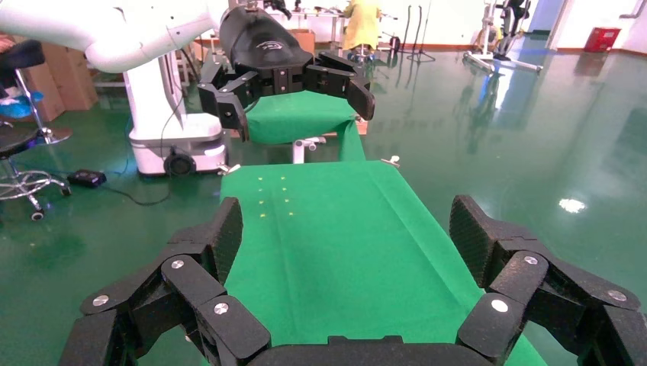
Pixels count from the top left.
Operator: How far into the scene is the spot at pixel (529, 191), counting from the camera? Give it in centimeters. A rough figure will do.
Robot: About 222 centimeters
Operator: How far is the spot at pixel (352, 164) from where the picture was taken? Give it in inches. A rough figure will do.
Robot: About 43 inches
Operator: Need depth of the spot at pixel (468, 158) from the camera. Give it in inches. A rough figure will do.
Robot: About 101 inches
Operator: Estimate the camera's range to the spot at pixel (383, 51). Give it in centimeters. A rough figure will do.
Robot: About 519 centimeters
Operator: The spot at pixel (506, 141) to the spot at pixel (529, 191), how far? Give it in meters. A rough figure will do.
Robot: About 0.72 meters
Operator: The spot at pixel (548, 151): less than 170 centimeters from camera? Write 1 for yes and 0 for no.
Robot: 0
